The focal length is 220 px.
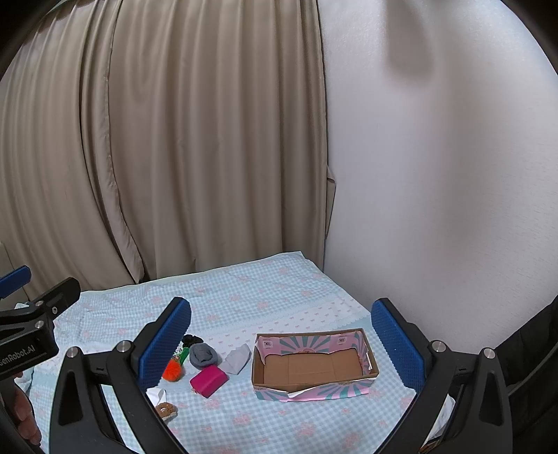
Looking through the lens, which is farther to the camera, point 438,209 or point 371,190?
point 371,190

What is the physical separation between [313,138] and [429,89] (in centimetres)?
65.5

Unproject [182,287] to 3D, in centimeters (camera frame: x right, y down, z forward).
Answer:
(-42.8, 23.0, 84.0)

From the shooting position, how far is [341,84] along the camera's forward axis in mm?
770

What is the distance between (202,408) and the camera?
0.41 m

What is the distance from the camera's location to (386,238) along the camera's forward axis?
2.555 feet

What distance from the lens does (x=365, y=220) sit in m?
0.88

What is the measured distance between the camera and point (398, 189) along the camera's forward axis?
2.217 ft

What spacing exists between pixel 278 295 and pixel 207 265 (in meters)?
0.43

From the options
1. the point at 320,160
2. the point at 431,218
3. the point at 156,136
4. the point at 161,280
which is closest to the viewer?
the point at 431,218

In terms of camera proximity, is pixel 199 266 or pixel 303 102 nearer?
pixel 303 102

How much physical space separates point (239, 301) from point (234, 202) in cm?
46.3

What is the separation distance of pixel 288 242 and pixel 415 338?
46.15 inches

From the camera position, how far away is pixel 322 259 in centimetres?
124.2

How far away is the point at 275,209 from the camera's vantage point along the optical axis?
1104mm

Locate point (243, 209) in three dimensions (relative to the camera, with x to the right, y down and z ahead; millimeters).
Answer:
(-180, -122, 1012)

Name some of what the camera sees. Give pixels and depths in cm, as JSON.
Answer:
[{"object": "white wall", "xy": [435, 174], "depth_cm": 51.3}, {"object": "empty pink-and-teal cardboard box", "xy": [314, 366], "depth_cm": 52.4}]

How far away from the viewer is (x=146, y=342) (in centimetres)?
6.7
